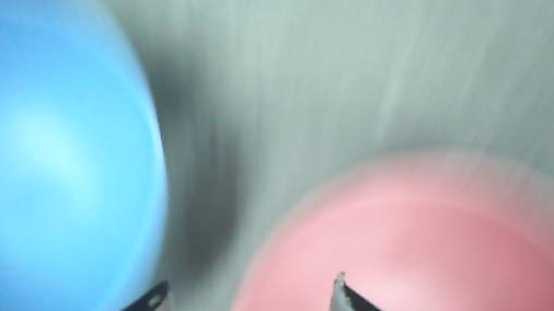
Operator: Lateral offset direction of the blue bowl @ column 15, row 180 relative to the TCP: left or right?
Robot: left
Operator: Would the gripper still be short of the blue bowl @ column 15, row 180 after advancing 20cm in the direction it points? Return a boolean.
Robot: False
